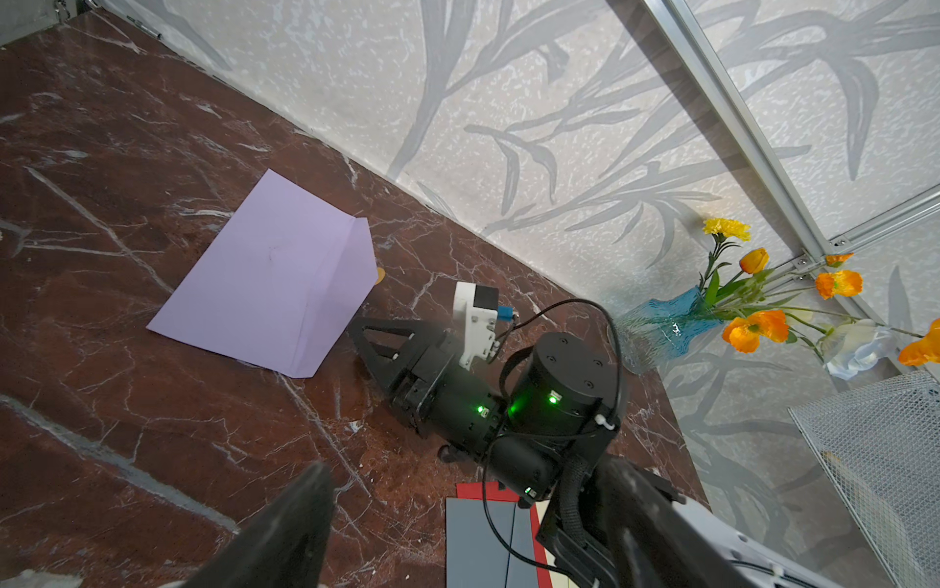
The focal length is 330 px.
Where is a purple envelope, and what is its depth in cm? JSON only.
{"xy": [266, 301], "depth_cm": 31.6}
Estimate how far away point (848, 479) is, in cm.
51.5
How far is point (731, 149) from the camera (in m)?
0.559
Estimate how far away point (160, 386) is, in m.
0.240
